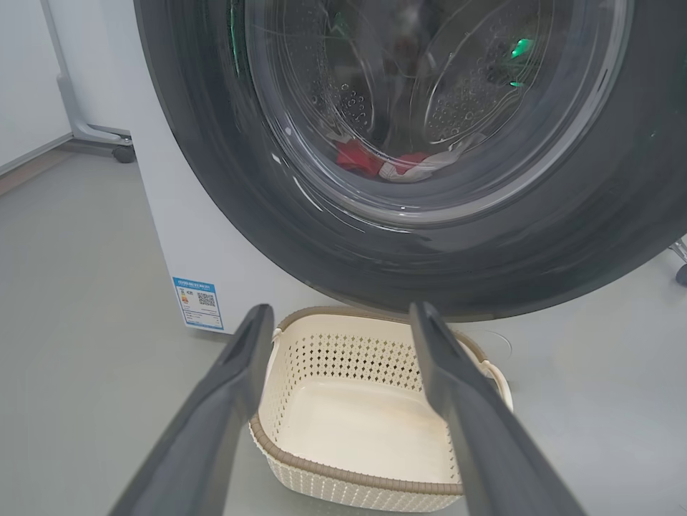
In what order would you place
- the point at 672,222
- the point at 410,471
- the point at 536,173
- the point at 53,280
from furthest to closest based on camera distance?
the point at 53,280 → the point at 410,471 → the point at 536,173 → the point at 672,222

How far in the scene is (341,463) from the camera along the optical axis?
1.393 ft

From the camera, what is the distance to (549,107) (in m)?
0.327

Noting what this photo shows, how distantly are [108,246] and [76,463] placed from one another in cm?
39.2

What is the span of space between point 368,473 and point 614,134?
0.432m

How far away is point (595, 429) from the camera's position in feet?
1.726

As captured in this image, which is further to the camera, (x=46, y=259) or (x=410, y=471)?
(x=46, y=259)

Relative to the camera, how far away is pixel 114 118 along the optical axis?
93.0cm

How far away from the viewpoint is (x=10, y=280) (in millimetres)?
540

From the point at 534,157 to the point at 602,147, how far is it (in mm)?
54

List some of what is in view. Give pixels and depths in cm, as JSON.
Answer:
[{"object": "washing machine door", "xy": [486, 259], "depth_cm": 34.9}]

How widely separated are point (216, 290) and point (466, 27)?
438 mm

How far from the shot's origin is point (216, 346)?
527 millimetres

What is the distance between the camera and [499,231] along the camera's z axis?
1.131 feet

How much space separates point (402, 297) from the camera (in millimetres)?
385

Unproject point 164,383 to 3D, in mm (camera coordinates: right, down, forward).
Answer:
(-244, 171, 467)

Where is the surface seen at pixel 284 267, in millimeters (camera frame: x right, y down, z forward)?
(-68, 12, 414)

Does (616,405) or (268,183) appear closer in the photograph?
(268,183)
